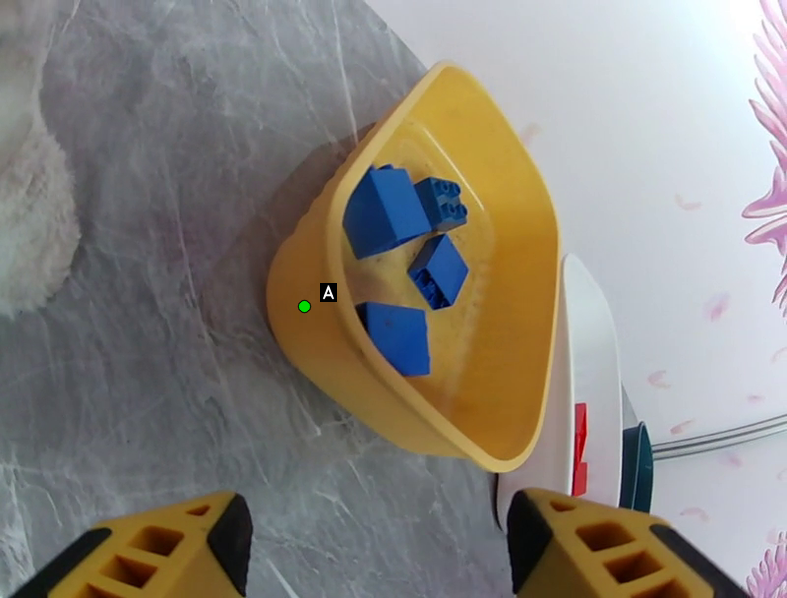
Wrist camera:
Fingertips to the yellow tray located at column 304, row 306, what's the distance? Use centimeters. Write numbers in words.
eight centimetres
